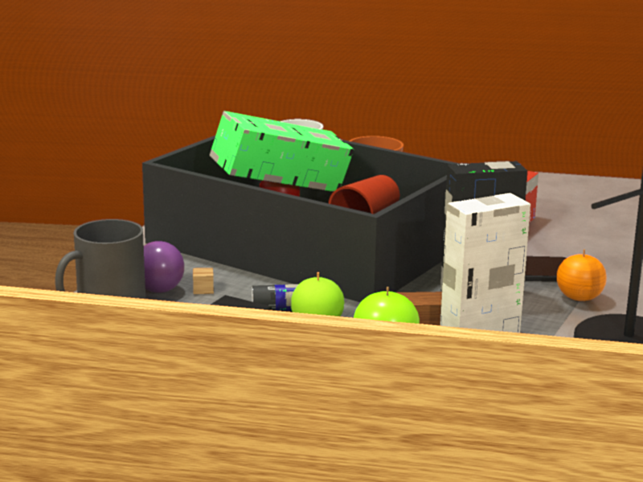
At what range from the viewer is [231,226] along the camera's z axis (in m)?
1.71

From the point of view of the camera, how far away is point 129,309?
111.6cm

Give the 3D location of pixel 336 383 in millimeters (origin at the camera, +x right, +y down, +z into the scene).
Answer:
(13, 125, 1106)

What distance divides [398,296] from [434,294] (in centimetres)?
12.3

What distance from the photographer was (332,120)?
420.5cm

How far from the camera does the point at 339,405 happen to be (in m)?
1.11

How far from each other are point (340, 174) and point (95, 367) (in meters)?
0.74

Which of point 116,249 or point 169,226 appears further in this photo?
point 169,226

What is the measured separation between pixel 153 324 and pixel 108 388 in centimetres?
8.2

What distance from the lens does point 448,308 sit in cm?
150.4

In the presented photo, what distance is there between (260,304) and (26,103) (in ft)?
9.57

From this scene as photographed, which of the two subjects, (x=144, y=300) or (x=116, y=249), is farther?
(x=116, y=249)

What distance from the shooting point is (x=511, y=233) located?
4.844ft

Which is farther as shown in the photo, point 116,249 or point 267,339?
point 116,249

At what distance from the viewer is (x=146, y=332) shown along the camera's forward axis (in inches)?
44.15

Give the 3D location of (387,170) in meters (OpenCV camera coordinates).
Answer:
(0.095, -0.102, 1.844)

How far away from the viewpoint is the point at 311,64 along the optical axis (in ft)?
13.59

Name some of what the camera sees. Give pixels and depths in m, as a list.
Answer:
- ball [162, 267]: 1.604 m
- battery [274, 296]: 1.576 m
